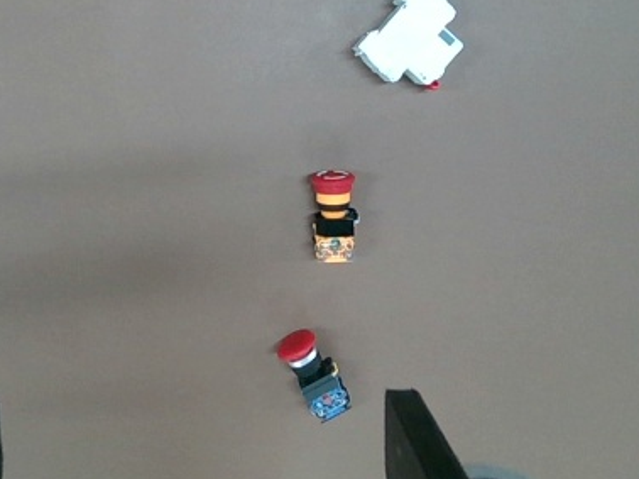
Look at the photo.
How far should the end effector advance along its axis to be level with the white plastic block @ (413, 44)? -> 39.0 centimetres
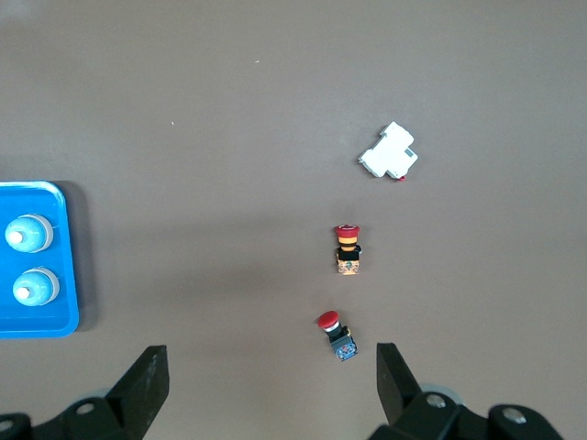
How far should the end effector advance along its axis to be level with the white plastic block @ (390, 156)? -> 39.2 centimetres
